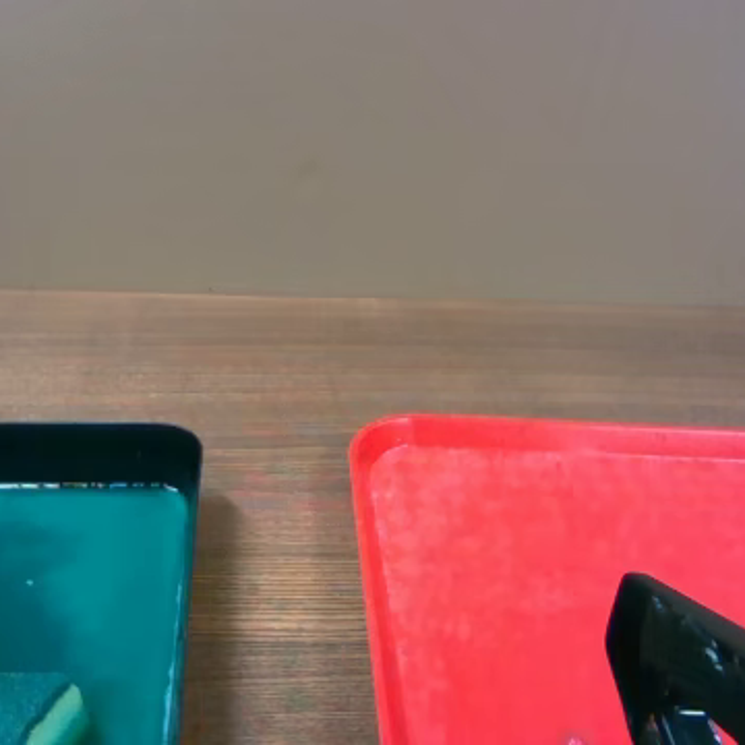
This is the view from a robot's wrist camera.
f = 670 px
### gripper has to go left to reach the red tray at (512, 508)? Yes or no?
no

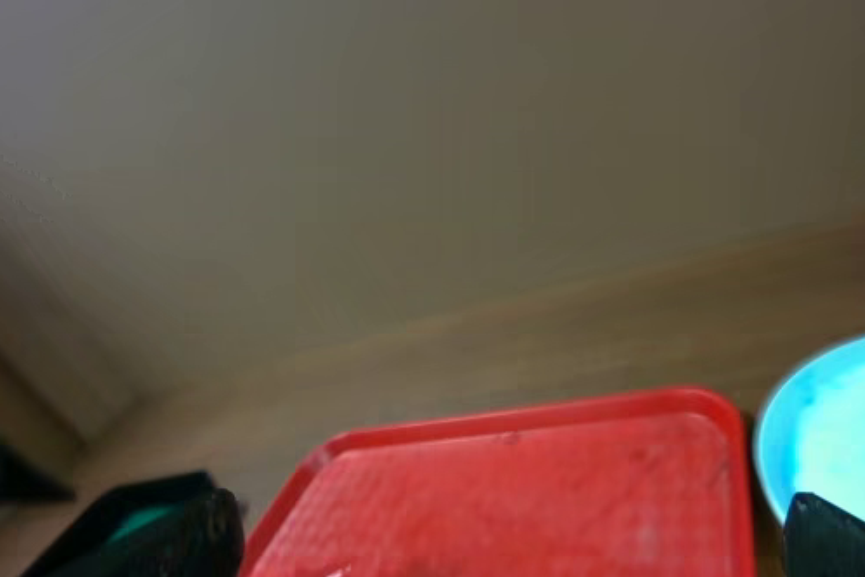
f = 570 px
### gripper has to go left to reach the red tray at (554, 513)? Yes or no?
no

